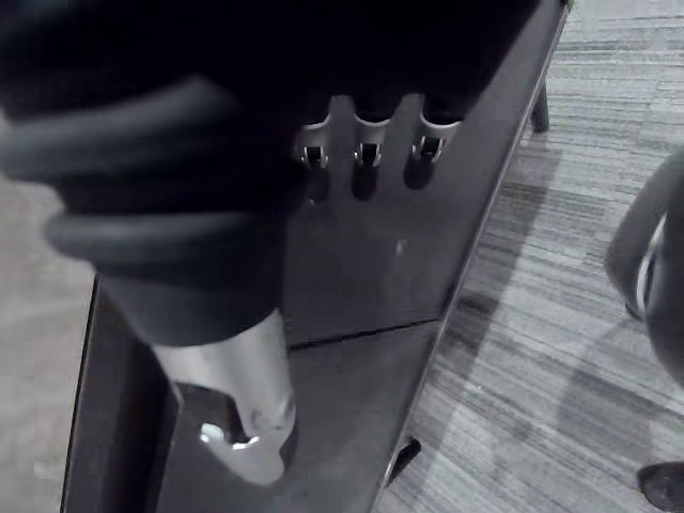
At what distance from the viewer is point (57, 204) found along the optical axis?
4.23 inches

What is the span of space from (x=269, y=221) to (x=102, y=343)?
0.113m

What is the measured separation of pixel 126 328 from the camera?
0.134 metres

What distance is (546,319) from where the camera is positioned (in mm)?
594

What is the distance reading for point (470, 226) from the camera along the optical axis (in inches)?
15.74

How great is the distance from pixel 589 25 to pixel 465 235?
552mm

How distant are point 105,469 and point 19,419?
0.144 ft

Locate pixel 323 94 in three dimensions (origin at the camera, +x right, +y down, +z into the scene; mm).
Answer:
(-2, -29, 54)

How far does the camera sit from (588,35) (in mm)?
586

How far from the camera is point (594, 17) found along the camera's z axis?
0.580m

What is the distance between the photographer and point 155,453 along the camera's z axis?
165 millimetres

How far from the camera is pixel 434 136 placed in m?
0.130

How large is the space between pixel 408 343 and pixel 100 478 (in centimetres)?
31.3

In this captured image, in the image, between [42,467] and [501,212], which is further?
[501,212]

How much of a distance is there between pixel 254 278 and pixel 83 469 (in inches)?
5.89

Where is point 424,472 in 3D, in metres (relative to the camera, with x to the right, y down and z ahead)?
(0.207, 0.461, 0.717)

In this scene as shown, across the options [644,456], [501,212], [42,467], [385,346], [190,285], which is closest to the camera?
[190,285]

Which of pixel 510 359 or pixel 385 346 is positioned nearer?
pixel 385 346

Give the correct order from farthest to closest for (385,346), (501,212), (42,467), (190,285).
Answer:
(501,212) > (385,346) > (42,467) > (190,285)

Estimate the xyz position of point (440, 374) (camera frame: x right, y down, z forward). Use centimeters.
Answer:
(24.1, 23.8, 71.4)

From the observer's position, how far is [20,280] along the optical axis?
11.8cm

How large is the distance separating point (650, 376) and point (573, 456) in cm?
18.5

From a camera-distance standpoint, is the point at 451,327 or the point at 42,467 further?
the point at 451,327
